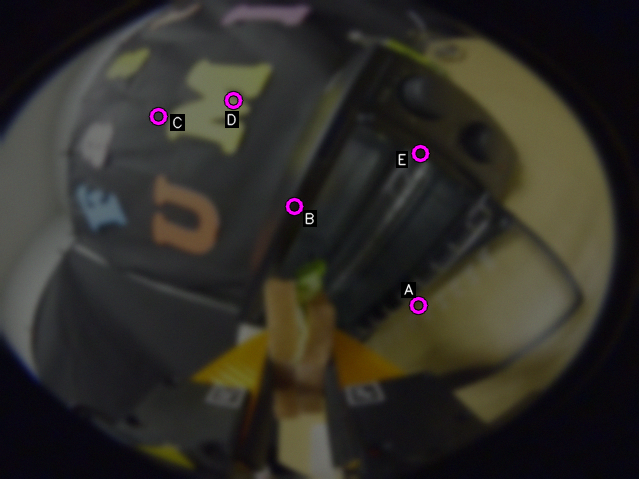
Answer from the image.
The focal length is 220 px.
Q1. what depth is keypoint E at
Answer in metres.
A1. about 0.137 m

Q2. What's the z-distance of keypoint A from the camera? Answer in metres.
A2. about 0.238 m

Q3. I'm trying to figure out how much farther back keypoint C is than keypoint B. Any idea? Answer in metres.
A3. about 0.309 m

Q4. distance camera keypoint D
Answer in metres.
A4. about 0.457 m

